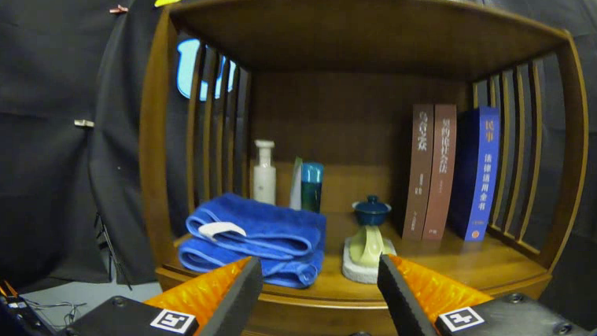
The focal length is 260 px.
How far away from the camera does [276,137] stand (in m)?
0.593

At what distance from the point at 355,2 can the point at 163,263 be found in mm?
429

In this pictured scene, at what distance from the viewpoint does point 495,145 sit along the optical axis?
0.340 meters

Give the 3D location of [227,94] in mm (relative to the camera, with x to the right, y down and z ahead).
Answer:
(-134, -155, 449)

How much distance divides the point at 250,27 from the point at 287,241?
329mm

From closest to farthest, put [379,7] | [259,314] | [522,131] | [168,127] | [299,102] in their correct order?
[379,7] → [259,314] → [522,131] → [299,102] → [168,127]

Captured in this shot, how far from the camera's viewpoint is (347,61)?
1.503ft

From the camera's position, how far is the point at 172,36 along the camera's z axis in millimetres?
263

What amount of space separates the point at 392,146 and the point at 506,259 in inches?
14.47

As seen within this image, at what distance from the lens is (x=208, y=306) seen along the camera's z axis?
3.50 inches

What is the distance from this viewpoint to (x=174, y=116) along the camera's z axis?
93.1 centimetres

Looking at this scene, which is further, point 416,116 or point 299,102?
point 299,102

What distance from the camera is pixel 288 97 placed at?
0.575m

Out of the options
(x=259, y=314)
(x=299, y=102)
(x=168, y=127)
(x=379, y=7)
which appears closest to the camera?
(x=379, y=7)

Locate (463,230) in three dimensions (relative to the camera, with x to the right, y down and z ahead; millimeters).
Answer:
(294, 137, 386)

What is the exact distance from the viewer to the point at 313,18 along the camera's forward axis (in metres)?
0.273

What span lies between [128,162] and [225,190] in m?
0.773

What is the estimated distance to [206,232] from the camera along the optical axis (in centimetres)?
28.7

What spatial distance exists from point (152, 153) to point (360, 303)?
0.309 metres

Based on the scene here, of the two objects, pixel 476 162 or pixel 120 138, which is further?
pixel 120 138

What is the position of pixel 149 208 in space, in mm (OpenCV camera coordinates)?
(-180, 59, 270)

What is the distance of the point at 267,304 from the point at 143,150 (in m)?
0.246

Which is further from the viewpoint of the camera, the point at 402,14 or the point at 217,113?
the point at 217,113
